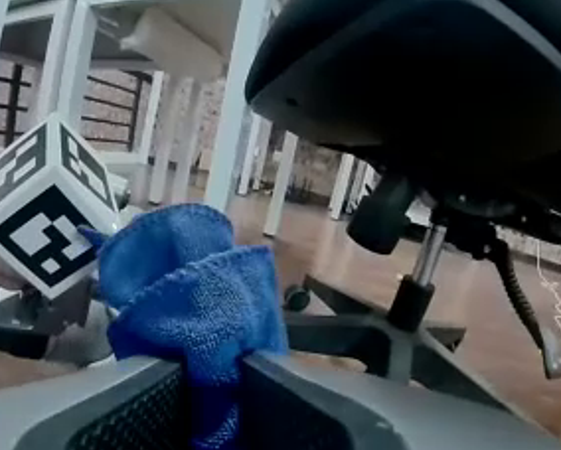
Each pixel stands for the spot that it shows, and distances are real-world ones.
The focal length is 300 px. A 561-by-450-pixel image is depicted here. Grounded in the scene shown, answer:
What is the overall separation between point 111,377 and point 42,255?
0.356ft

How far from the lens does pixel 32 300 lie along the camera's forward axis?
18.2 cm

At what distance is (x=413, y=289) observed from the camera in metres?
0.435

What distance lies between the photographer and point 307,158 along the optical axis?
277.0cm

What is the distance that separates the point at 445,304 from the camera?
108.3 cm

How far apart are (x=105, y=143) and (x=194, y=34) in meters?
2.177

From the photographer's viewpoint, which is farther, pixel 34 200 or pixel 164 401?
pixel 34 200

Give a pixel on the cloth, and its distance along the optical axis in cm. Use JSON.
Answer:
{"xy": [198, 291], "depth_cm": 10.3}

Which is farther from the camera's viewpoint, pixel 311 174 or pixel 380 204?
pixel 311 174

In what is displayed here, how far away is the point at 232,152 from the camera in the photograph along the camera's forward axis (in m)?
0.581

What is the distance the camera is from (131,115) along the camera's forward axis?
2.700 meters

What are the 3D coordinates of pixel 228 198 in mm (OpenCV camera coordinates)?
(-107, -55, 609)

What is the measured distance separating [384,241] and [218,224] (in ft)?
1.007

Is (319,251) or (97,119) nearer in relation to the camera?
(319,251)

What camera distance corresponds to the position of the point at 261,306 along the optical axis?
11.7 centimetres

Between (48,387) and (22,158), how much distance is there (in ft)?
0.456

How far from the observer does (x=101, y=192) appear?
0.515 feet

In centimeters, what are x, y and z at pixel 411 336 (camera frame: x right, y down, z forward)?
(19.8, 16.5, 43.2)
